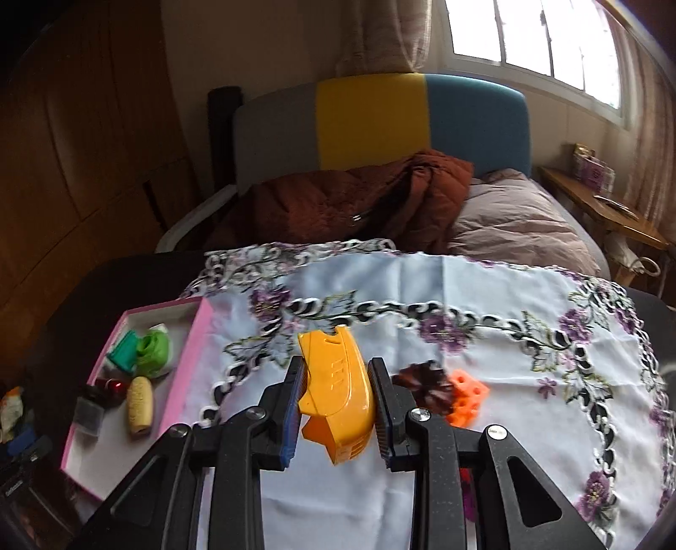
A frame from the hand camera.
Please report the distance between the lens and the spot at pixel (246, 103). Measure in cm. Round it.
81
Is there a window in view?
Yes, there is a window at the upper right.
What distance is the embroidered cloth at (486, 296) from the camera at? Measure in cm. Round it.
31
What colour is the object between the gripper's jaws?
It is yellow-orange.
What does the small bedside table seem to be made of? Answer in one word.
Wood
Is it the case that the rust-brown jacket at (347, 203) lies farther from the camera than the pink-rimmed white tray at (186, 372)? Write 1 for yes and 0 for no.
1
